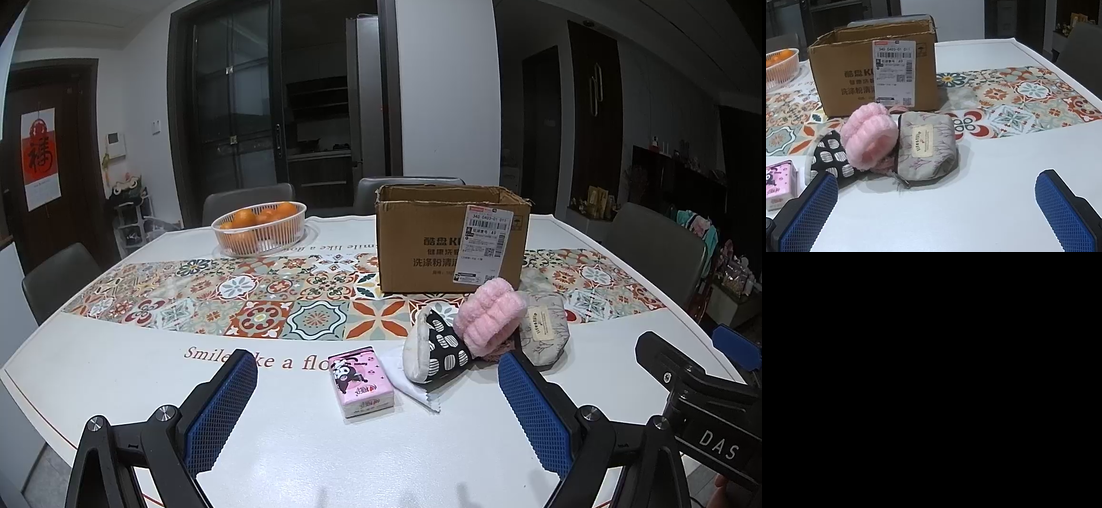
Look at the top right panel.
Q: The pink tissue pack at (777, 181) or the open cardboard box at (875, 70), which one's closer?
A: the pink tissue pack
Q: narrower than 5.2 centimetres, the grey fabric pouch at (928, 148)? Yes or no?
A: no
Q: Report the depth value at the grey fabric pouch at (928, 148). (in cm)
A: approx. 31.1 centimetres
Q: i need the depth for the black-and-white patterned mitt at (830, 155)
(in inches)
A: approx. 11.7 inches
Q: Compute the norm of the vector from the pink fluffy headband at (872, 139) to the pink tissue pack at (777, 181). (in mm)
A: approx. 157 millimetres
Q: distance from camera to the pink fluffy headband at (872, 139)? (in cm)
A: approx. 27.9 centimetres
